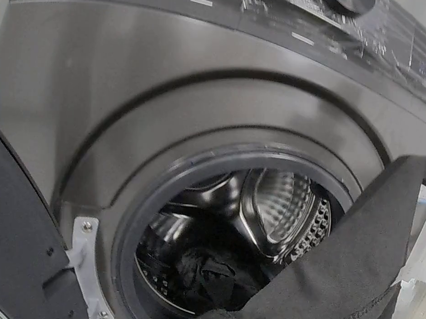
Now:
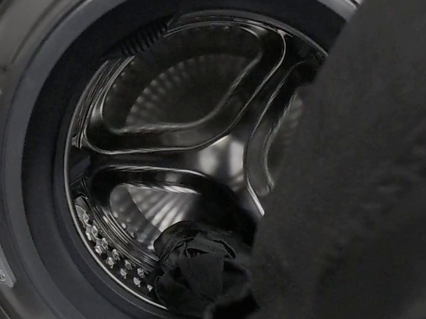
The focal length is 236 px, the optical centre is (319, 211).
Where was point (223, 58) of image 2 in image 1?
hidden
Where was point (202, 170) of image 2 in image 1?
[204, 203]
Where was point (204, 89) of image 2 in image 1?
hidden
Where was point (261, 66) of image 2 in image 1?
hidden
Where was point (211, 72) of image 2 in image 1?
hidden
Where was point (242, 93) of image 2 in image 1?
hidden
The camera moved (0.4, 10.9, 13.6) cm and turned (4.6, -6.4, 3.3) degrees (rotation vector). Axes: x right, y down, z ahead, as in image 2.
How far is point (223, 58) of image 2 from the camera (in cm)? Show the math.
In image 1: hidden, so can't triangulate
Depth by eye ~ 35.2 cm
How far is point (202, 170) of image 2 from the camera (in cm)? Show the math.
In image 1: (204, 203)
Lens distortion: too large to triangulate
Depth by eye ~ 36.3 cm
